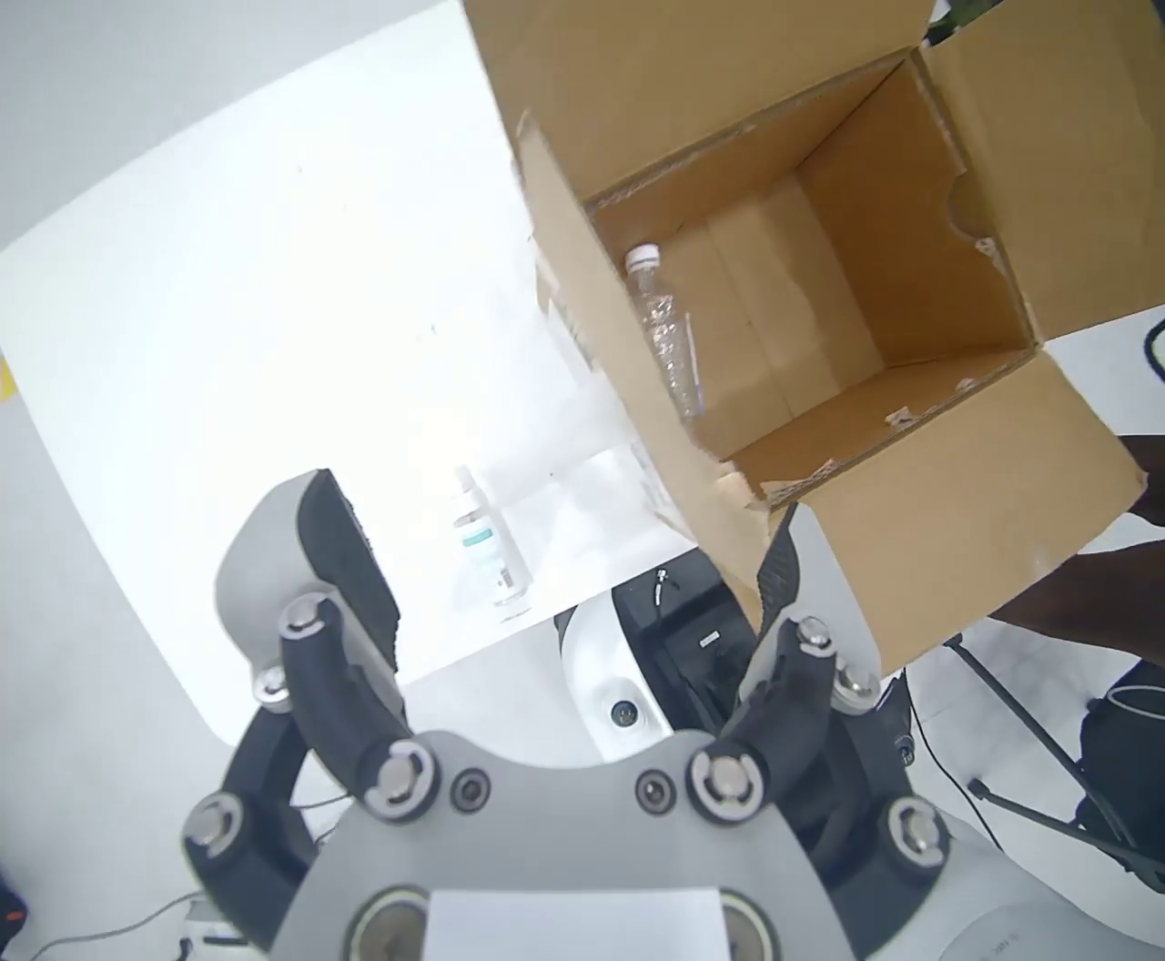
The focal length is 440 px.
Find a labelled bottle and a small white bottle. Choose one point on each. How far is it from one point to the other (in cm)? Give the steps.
Labelled bottle: at (665, 321), depth ≈ 38.3 cm
Small white bottle: at (491, 549), depth ≈ 41.4 cm
Offset in the image plane ≈ 25.9 cm
Depth offset = 41.4 − 38.3 = 3.1 cm
Distance = √(offset in the image plane² + depth offset²) = √(25.9² + 3.1²) = 26.1 cm
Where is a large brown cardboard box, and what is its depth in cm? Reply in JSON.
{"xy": [876, 221], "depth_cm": 37.0}
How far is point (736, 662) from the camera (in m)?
0.850
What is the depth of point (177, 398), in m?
0.408
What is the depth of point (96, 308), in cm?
38.9
